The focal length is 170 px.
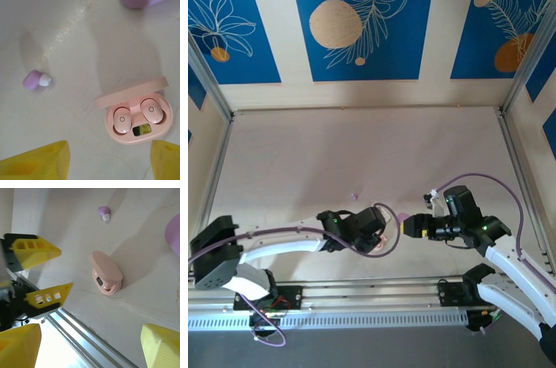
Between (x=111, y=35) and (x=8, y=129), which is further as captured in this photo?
(x=8, y=129)

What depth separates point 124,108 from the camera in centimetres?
14.7

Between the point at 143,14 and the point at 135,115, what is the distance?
0.326ft

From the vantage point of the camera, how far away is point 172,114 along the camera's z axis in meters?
0.140

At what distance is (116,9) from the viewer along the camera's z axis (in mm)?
168

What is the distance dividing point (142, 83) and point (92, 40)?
3.34 inches

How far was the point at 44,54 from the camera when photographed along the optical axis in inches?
7.28

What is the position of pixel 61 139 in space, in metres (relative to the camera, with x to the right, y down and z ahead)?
(-0.029, 0.050, 0.179)

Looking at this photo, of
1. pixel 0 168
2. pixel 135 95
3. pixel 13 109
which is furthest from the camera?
pixel 13 109

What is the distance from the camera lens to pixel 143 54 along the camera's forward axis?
0.161 m

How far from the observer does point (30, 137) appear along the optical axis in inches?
7.36

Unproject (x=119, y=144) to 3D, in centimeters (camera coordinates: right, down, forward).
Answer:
(2.9, 5.3, 16.6)

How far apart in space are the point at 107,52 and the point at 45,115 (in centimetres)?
9.1

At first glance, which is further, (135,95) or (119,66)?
(119,66)

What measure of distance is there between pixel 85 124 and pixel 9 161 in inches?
4.10

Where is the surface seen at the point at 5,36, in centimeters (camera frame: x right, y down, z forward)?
(-9.3, -5.9, 19.6)

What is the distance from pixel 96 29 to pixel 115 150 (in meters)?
0.123

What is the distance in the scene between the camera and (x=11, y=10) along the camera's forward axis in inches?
7.67

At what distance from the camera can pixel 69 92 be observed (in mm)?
178

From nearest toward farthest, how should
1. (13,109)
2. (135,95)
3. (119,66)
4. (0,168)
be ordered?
(0,168), (135,95), (119,66), (13,109)

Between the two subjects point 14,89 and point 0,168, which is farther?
point 14,89

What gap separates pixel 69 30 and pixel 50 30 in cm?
2.1

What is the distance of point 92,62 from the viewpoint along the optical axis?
17.3 centimetres
